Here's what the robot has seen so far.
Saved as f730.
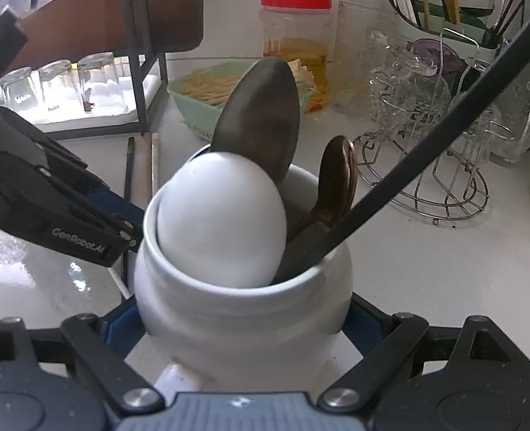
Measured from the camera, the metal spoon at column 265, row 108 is 9.6 centimeters away.
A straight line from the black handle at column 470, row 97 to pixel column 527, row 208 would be 38.6 centimeters long.
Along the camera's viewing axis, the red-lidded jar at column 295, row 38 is 39.1 centimeters out.
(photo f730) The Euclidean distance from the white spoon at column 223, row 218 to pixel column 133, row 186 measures 25.5 centimeters.
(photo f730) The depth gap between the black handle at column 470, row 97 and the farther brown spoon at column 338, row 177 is 4.6 centimeters.
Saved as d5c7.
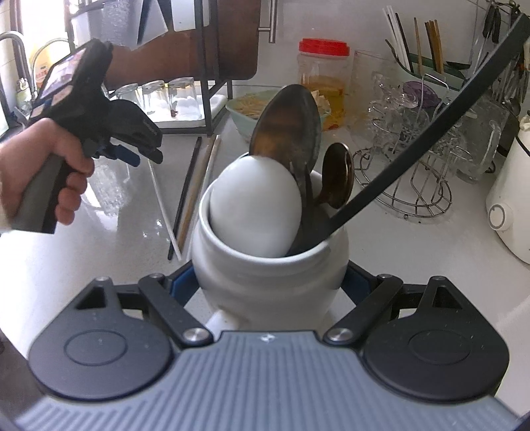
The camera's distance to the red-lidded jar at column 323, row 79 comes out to 38.3 centimeters.
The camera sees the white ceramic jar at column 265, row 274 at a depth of 8.1 centimeters.
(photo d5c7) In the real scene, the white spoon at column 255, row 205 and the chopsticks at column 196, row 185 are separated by 24.5 centimeters, point to point.
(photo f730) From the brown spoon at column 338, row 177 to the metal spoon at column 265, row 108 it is 3.0 centimeters.
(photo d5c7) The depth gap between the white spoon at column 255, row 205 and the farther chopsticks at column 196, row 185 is 22.5 centimeters.
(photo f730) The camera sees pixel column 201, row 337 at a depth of 8.8 centimeters.
